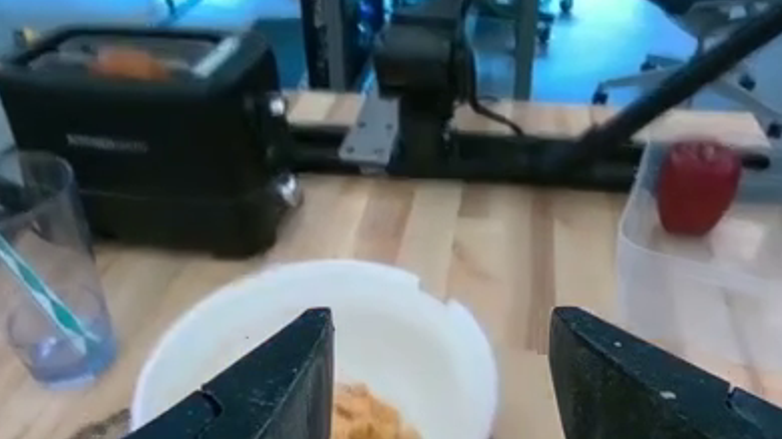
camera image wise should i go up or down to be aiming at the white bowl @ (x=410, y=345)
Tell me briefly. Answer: Shift down, then it points at the white bowl @ (x=410, y=345).
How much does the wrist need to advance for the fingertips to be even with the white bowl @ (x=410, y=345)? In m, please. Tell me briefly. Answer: About 0.253 meters along the axis.
